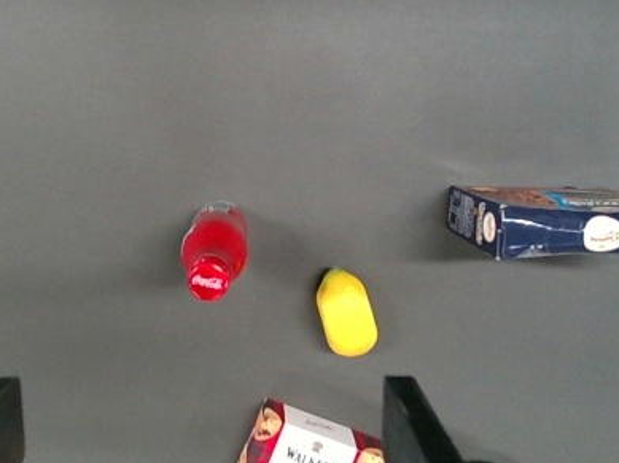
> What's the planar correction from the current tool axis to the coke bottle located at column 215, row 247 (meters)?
0.006 m left, then 0.035 m down
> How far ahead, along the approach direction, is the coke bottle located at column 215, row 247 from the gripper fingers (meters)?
around 0.288 m
